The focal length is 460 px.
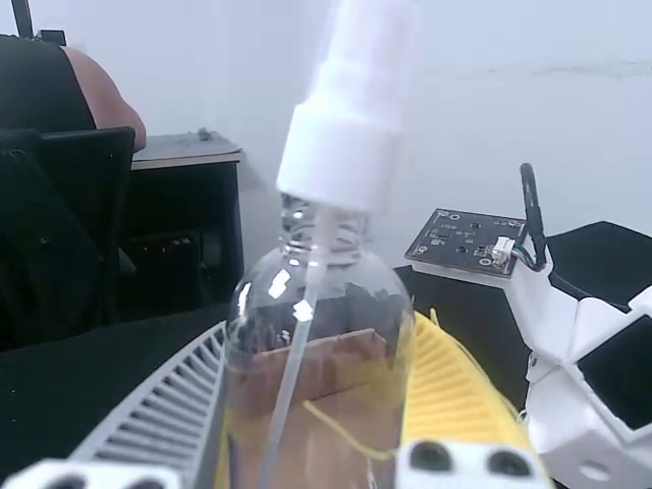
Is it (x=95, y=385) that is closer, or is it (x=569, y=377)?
(x=569, y=377)

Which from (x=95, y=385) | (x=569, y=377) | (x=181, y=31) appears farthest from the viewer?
(x=181, y=31)

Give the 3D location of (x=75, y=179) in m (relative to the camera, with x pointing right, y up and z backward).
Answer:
(-0.343, 0.084, -0.669)

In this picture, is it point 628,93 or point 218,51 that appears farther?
point 218,51

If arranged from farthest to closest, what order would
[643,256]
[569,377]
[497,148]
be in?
[497,148]
[643,256]
[569,377]

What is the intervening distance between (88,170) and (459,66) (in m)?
0.797

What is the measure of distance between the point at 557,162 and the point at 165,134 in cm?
150.4

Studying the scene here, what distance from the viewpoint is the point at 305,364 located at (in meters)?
0.096

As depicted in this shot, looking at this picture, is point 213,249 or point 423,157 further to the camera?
point 213,249

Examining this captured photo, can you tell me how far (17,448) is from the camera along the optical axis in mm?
349

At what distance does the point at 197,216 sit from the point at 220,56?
2.135 ft

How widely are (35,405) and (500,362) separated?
40.3cm

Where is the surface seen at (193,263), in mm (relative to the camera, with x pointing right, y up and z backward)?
(-439, -90, -1675)

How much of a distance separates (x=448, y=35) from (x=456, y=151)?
25.9 centimetres

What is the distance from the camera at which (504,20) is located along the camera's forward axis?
92.3cm

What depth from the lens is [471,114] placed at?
102.5 cm

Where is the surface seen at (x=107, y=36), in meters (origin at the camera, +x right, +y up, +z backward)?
(-0.770, 0.753, -1.731)

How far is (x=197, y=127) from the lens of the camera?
191.5 cm

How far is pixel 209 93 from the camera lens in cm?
189.0

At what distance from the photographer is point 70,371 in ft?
1.443

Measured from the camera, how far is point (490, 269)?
0.543 feet

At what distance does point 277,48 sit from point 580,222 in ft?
3.968

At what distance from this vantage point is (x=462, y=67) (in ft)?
3.379
